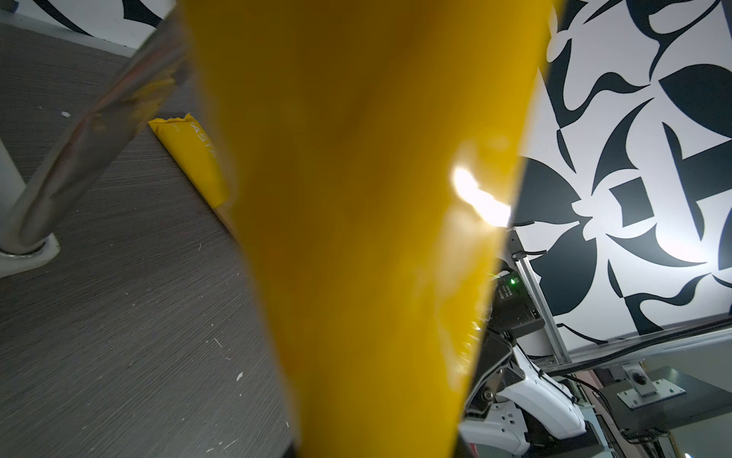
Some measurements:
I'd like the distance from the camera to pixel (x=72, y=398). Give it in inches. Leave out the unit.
9.4
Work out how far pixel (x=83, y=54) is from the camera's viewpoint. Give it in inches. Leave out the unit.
14.1
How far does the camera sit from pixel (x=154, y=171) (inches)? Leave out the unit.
15.0
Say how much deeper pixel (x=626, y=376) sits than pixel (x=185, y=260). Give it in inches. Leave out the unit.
11.2
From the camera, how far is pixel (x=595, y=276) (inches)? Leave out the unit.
25.2
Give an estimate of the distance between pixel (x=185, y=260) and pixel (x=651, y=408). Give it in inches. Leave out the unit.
39.0
